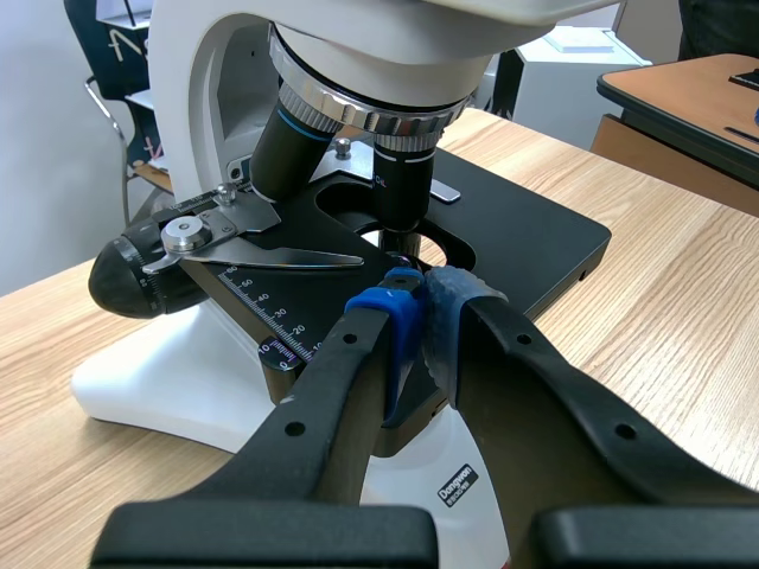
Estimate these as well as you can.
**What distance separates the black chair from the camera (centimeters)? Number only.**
99

